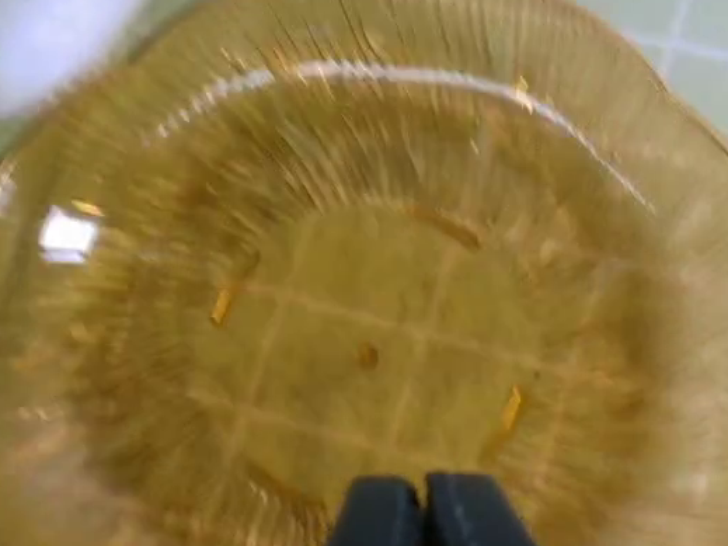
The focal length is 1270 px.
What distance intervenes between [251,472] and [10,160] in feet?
0.402

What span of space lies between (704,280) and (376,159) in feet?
0.367

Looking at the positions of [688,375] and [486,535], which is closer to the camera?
[486,535]

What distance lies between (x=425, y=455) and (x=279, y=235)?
0.283 ft

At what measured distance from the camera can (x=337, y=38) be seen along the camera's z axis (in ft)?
1.308

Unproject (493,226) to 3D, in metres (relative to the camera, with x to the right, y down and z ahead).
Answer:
(0.042, -0.015, 0.411)

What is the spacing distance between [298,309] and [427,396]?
5.0 centimetres

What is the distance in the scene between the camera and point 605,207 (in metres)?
0.401

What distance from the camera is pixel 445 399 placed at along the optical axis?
0.401 metres

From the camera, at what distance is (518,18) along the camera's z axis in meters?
0.384

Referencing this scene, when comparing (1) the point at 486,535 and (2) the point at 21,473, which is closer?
(1) the point at 486,535

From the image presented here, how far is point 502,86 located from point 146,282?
0.132 m

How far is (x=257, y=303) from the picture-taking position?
1.359 ft

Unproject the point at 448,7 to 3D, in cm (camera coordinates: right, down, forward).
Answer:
(2.6, -8.2, 38.9)

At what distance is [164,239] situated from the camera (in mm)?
418

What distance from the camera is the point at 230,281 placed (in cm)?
41.7

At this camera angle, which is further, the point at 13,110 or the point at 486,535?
the point at 13,110

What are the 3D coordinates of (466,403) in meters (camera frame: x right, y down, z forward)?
(0.032, 0.041, 0.401)

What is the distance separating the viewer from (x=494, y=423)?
1.307ft

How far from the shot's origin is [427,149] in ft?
1.363

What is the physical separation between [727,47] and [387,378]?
0.156 m
